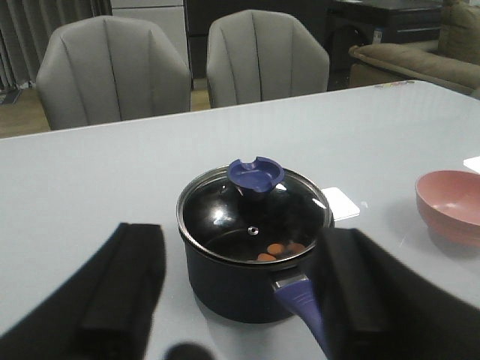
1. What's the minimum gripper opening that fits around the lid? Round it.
The lid: about 5 in.
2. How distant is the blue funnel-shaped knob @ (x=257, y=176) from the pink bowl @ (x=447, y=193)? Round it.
Roughly 12 in.
